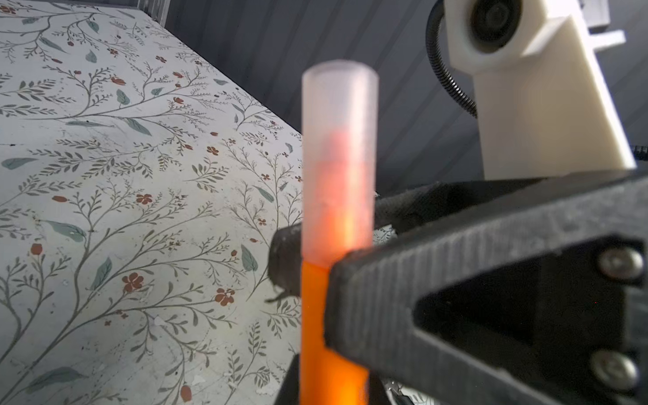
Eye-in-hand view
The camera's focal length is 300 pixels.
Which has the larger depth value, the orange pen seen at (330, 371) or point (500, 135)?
Point (500, 135).
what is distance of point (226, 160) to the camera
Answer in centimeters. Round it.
42 cm, roughly.
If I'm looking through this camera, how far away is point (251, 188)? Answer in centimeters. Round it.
40 cm.
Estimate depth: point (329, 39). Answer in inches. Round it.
I'd estimate 22 in.
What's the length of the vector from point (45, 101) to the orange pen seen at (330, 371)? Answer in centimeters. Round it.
I'd say 42 cm.
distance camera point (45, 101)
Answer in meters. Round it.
Around 0.32 m.
